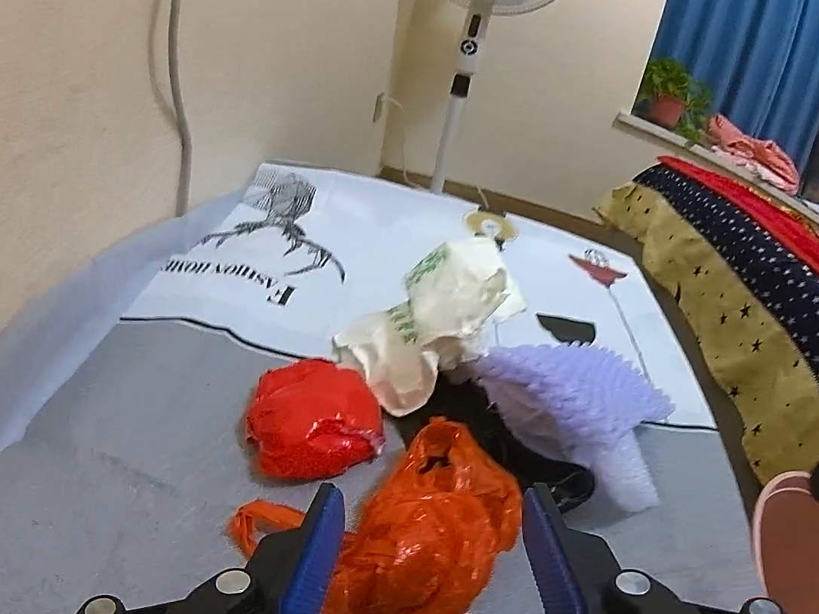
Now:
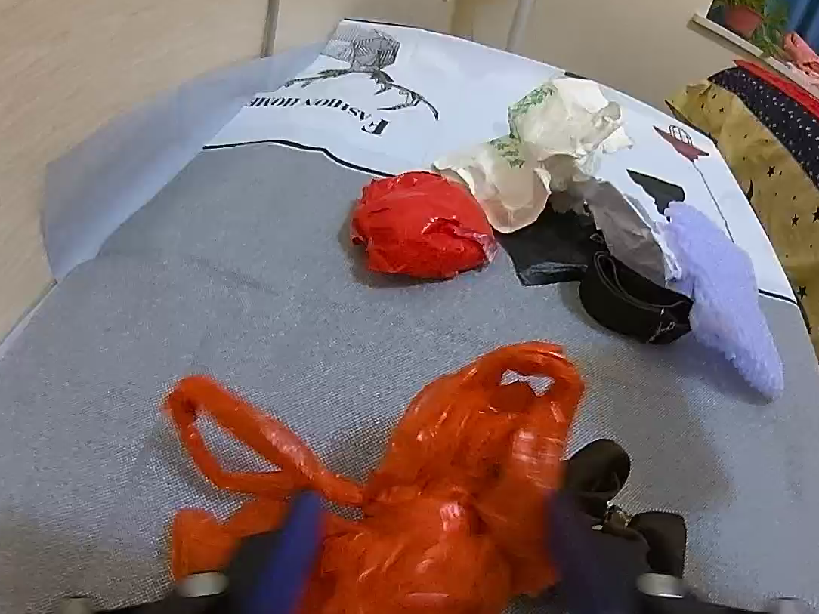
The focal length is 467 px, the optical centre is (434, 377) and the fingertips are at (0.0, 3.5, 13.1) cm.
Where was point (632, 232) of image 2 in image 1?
[525, 405]
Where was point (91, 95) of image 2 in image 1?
[7, 279]
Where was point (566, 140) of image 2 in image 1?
[452, 319]
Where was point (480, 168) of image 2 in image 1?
[374, 347]
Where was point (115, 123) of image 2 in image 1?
[31, 307]
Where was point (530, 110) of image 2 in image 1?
[423, 279]
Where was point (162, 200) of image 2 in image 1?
[79, 382]
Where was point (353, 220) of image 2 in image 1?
[247, 418]
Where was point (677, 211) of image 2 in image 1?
[583, 359]
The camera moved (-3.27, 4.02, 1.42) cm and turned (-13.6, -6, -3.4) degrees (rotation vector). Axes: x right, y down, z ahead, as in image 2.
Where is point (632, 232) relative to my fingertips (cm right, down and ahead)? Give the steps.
In image 1: (525, 405)
Lens distortion: too large to triangulate
Estimated depth ≈ 23.5 cm
Right of the camera ≈ 11.0 cm
Down from the camera ≈ -8.1 cm
From the fingertips = (right, down, depth) - fingertips = (11.0, -8.1, 23.5) - (0.0, 3.5, 13.1) = (11.0, -11.6, 10.4) cm
Would closing now pinch that exact spot? no
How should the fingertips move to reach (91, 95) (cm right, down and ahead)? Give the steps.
In image 1: (7, 279)
Lens distortion: too large to triangulate
Estimated depth ≈ 15.9 cm
Right of the camera ≈ -17.9 cm
Down from the camera ≈ -14.8 cm
From the fingertips = (right, down, depth) - fingertips = (-17.9, -14.8, 15.9) - (0.0, 3.5, 13.1) = (-17.9, -18.3, 2.8) cm
Would closing now pinch that exact spot? no
